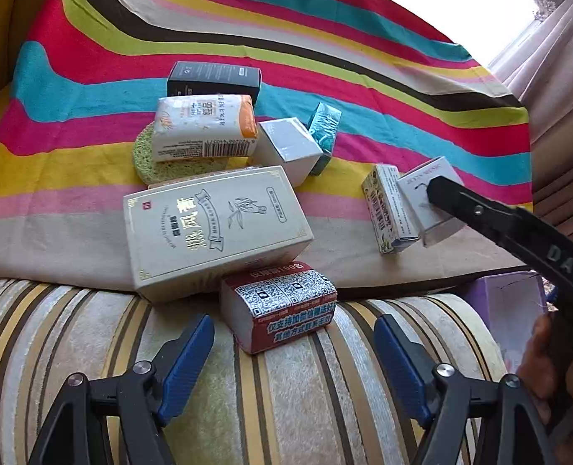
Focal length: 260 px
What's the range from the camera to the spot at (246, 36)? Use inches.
The range from the camera to the spot at (246, 36) is 12.5 in.
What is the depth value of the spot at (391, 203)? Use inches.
The range from the camera to the spot at (391, 203) is 7.8 in.
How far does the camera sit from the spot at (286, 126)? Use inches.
The estimated depth of the spot at (286, 126) from the camera is 7.0 in.
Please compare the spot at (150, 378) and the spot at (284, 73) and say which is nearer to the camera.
Of the spot at (284, 73) and the spot at (150, 378), the one nearer the lens is the spot at (150, 378).
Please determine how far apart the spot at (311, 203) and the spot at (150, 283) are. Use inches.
The estimated distance from the spot at (150, 283) to the spot at (311, 203) is 5.7 in.
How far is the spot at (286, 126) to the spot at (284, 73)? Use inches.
The spot at (284, 73) lies at a distance from the spot at (286, 126) of about 6.7 in.
